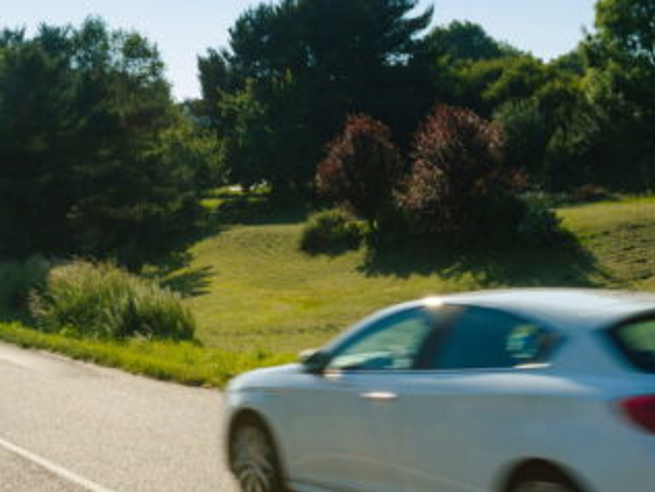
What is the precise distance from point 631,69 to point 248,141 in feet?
76.8

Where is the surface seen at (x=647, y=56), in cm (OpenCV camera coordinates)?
(1850, -1116, 5735)

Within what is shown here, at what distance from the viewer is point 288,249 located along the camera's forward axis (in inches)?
1675

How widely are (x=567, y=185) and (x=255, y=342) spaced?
34.3 metres

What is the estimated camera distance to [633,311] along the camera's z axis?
5.33 m

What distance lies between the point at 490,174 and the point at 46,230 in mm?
20318

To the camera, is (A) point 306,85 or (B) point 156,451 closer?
(B) point 156,451

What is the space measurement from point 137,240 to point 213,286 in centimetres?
893

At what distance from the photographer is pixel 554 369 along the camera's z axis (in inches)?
205

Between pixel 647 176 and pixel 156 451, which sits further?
pixel 647 176

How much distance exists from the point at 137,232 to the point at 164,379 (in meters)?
30.6

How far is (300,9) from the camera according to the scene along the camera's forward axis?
61.1 m

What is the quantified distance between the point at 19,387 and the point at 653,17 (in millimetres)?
51787

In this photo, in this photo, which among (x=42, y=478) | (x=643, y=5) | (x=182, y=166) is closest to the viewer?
(x=42, y=478)

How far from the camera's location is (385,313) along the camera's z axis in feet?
21.5

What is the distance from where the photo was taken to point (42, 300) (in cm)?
2537

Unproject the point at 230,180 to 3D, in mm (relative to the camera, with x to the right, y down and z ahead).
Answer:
(-6820, -4528, 64395)

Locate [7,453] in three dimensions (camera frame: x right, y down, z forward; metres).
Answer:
(-3.23, 2.09, 9.20)

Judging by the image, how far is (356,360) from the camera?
6.47 m

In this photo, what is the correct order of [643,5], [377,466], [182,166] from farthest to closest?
[643,5], [182,166], [377,466]

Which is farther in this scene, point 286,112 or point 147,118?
point 286,112

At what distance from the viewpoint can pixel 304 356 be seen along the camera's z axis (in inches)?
262

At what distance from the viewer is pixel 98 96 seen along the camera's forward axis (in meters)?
44.3
